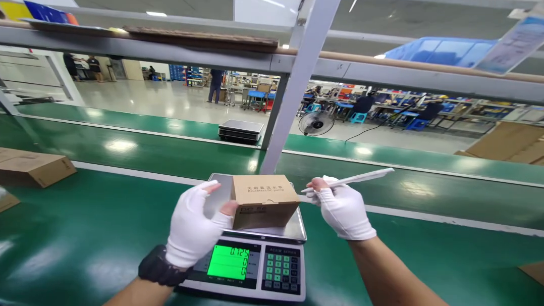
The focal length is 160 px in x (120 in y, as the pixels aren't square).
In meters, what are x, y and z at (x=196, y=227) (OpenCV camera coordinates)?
(-0.107, 0.138, 0.214)

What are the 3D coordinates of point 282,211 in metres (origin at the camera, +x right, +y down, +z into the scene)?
(0.017, 0.150, 0.320)

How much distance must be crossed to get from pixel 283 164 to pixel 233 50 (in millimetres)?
702

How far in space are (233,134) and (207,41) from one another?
66.7cm

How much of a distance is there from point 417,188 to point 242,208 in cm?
99.4

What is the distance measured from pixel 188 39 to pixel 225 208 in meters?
0.456

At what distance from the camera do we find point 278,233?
0.357m

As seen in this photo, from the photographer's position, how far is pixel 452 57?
1.282ft

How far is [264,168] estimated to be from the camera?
0.500 meters

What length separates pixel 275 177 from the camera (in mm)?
372

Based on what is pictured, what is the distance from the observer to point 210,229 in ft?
0.715

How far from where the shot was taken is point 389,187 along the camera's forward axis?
0.864 meters

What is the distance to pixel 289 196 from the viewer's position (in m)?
0.316

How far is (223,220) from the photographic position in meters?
0.229

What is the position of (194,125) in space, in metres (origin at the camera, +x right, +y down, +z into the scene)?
(-3.422, -1.619, 6.442)

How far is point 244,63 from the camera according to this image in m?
0.347

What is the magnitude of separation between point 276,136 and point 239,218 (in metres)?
0.269

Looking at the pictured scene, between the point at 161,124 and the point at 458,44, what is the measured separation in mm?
6486
